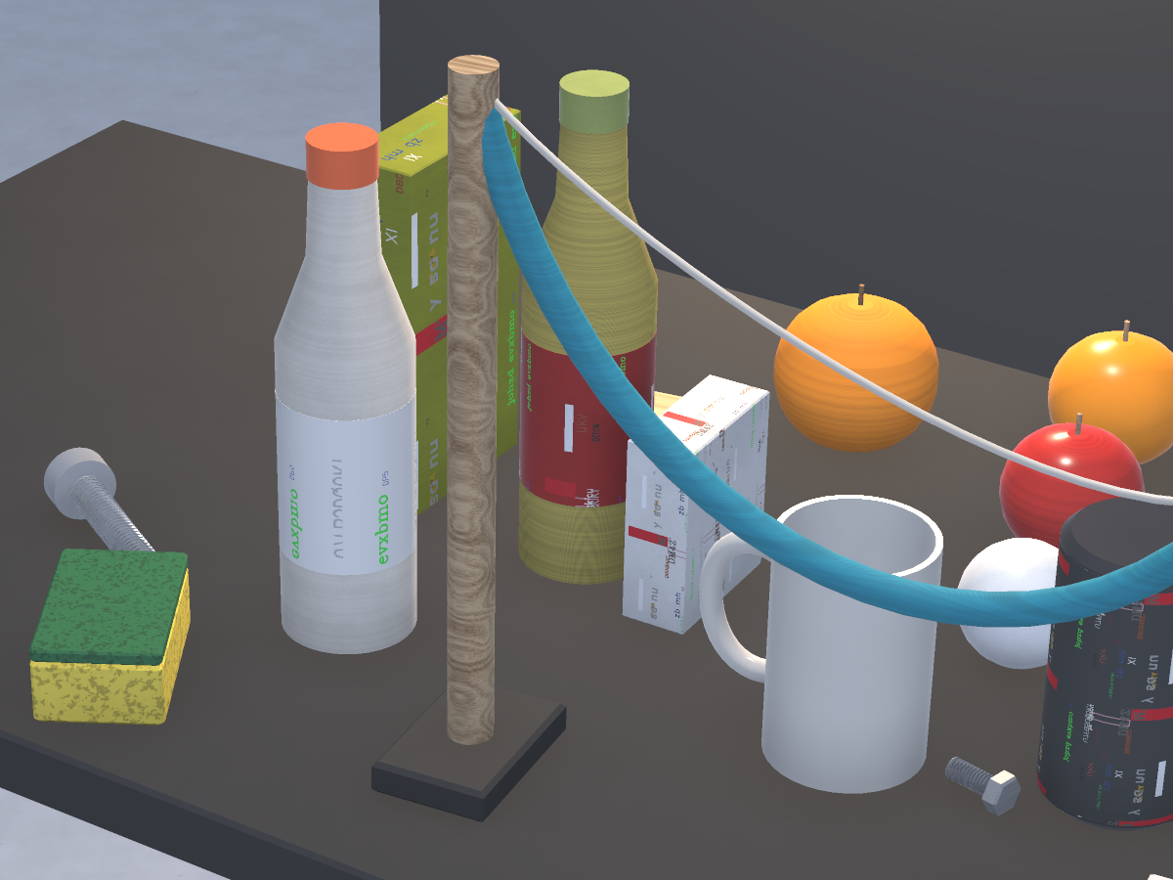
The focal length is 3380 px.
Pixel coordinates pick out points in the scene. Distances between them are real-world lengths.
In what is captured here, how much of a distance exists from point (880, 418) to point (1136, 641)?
1.013 feet

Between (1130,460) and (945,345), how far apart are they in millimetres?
556

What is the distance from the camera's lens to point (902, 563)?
1.397m

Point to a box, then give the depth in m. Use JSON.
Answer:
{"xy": [673, 520], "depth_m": 1.464}

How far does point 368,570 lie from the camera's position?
145.1cm

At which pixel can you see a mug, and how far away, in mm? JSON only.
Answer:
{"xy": [839, 648], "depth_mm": 1351}

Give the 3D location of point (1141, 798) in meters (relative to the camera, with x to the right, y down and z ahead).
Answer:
(0.222, 0.143, 1.351)

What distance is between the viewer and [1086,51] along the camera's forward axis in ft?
6.400

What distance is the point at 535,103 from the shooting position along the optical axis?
2177 mm

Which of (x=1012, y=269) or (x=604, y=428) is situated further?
(x=1012, y=269)

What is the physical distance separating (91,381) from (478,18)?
570 mm

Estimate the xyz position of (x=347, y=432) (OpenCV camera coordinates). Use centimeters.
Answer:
(-10.0, -0.3, 141.7)

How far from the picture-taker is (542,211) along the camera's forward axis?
2210 mm

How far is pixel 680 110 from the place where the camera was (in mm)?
2119

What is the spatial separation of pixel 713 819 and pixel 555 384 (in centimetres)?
22.3

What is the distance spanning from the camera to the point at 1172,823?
136.8cm

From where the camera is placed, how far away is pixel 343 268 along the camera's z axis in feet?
4.582

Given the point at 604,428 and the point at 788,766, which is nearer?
the point at 788,766
